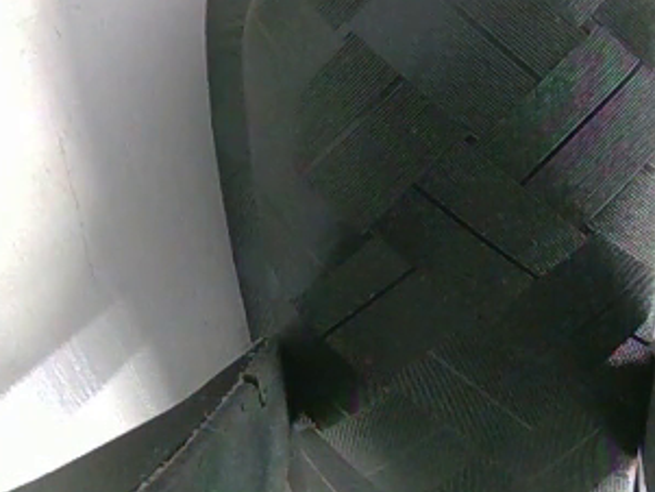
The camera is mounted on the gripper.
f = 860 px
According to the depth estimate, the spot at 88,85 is 5.5 inches from the camera.
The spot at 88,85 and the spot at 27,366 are 1.7 inches apart.
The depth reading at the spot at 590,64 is 4.0 inches.
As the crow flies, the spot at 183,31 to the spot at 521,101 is 2.8 inches.
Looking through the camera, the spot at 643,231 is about 4.4 inches away.
